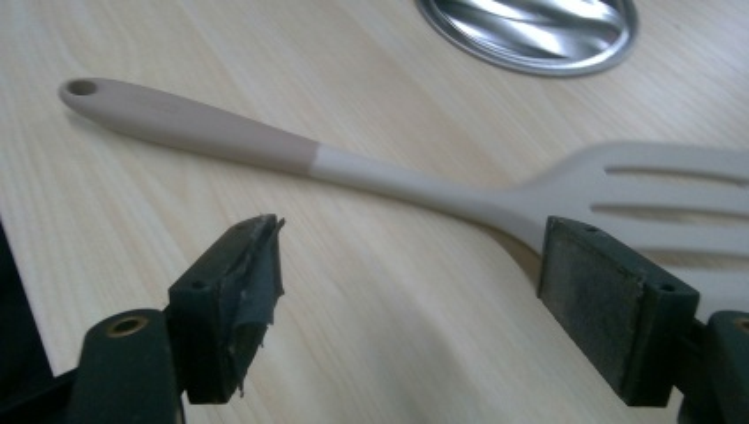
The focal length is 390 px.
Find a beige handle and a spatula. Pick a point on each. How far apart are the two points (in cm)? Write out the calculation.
Beige handle: at (138, 110), depth ≈ 16.6 cm
Spatula: at (585, 189), depth ≈ 17.3 cm
Gap across the image ≈ 20.1 cm
Depth gap = 17.3 - 16.6 = 0.7 cm
Straight-line distance = sqrt(gap across the image^2 + depth gap^2) = sqrt(20.1^2 + 0.7^2) = 20.1 cm
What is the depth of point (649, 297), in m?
0.07
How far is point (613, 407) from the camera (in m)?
0.14
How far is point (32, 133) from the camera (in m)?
0.17
